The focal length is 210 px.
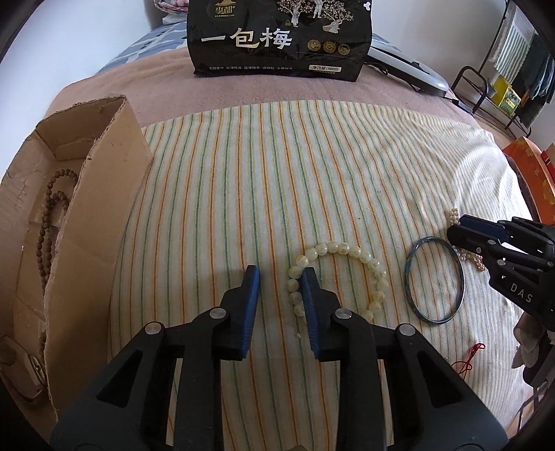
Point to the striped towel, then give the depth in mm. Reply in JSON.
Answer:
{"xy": [278, 173], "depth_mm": 154}

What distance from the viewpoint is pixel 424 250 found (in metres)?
0.135

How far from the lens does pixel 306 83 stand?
23.2 centimetres

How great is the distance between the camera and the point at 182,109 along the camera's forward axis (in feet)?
0.622

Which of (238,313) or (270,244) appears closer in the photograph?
(238,313)

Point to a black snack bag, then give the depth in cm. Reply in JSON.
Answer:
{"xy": [278, 38], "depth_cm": 19.5}

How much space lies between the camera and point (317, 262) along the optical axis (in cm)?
12.7

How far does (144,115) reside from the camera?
0.185 metres

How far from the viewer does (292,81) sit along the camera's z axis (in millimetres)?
231

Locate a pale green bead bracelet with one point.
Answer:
(342, 250)

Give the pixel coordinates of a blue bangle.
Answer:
(435, 279)

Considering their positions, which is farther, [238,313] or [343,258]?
[343,258]

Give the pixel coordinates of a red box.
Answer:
(534, 180)

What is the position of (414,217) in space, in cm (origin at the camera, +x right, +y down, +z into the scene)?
(11.0, -0.1, 14.8)

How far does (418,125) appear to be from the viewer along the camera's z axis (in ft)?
0.688

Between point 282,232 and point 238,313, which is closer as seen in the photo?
point 238,313

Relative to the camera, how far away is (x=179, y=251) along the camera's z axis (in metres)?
0.123

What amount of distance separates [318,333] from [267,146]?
0.141 m

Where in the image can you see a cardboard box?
(87, 208)

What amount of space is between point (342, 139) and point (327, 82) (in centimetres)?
12.8

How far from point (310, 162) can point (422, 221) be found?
105 millimetres

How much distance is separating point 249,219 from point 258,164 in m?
0.046

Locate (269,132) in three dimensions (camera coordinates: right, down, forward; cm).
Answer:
(-0.8, -7.5, 17.4)
